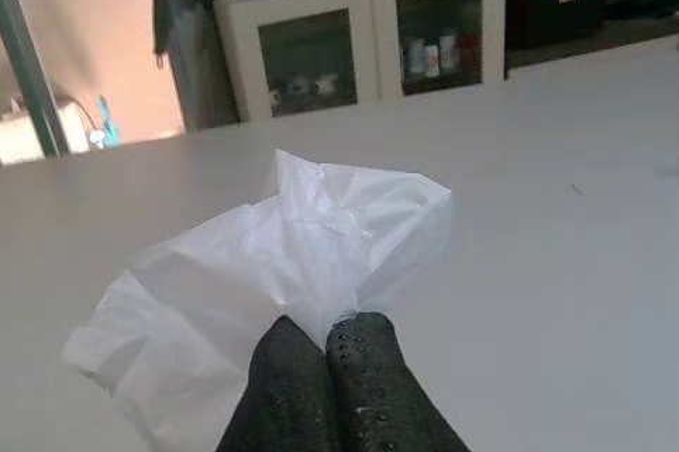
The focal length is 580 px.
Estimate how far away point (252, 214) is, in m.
0.116
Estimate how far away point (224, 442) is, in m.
0.071
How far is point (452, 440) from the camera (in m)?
0.067
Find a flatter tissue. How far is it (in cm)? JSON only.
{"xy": [328, 248], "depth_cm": 10.6}
